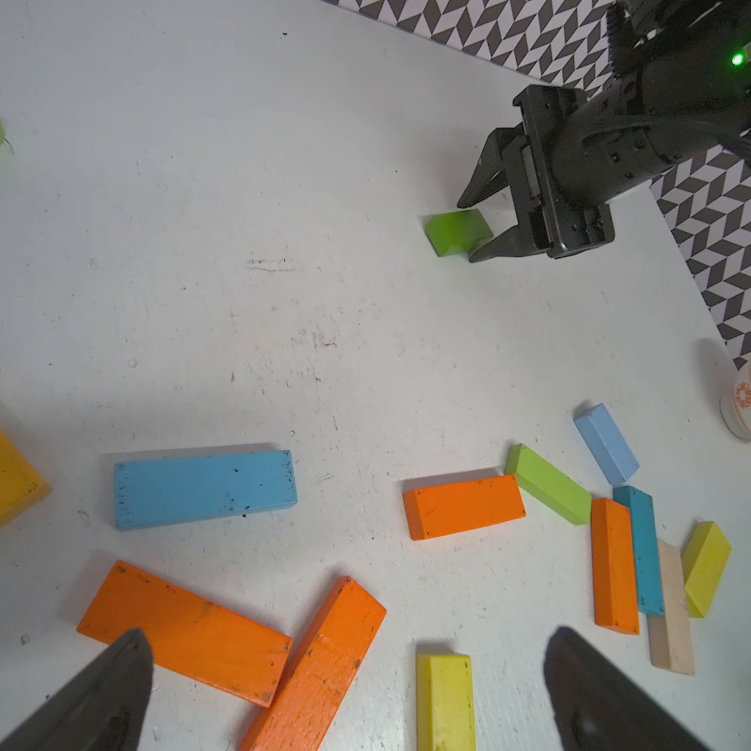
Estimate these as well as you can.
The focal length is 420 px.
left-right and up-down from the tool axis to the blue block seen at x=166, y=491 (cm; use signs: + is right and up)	(-7.9, -4.0)
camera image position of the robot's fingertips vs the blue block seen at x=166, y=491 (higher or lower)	lower
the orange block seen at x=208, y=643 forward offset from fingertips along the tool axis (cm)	6.2
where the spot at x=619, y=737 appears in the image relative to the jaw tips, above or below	below
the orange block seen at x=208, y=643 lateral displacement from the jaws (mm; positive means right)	-56
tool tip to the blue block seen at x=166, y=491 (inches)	5.3
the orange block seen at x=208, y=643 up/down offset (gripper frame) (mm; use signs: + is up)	-90
